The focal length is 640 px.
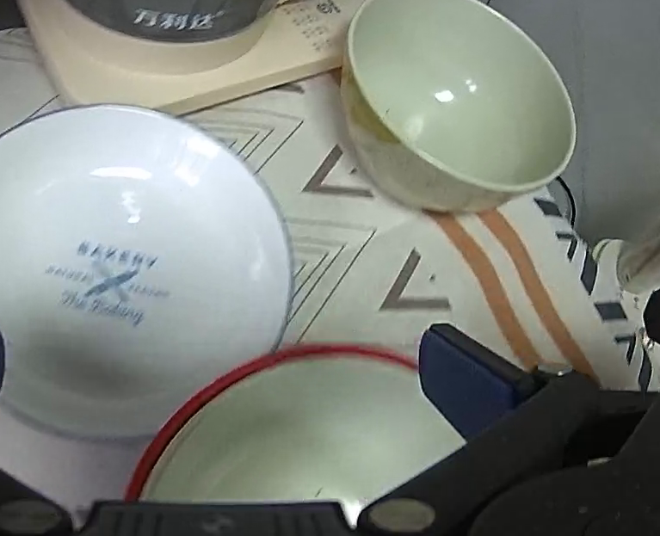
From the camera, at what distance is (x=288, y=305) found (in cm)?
29.8

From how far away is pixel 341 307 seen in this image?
0.341 metres

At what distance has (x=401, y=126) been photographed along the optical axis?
0.409m

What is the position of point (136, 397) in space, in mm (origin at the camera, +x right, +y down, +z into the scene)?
(-85, 60, 276)

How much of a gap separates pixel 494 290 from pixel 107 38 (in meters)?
0.263

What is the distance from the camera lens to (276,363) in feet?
0.766

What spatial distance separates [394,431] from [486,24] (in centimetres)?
26.3

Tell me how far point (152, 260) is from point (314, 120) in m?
0.141

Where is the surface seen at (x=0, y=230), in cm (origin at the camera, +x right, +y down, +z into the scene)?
(-15.7, -1.5, 27.9)

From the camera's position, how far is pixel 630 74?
873mm

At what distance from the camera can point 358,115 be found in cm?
32.9

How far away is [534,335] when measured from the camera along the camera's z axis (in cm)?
37.7

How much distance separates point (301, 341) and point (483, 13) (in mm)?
235

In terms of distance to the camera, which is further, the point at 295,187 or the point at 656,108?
the point at 656,108

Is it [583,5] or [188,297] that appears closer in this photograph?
[188,297]

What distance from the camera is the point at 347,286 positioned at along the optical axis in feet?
1.137

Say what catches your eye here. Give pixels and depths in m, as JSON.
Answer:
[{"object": "bakery plate", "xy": [111, 265], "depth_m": 0.302}]

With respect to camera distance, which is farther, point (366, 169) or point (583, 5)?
point (583, 5)
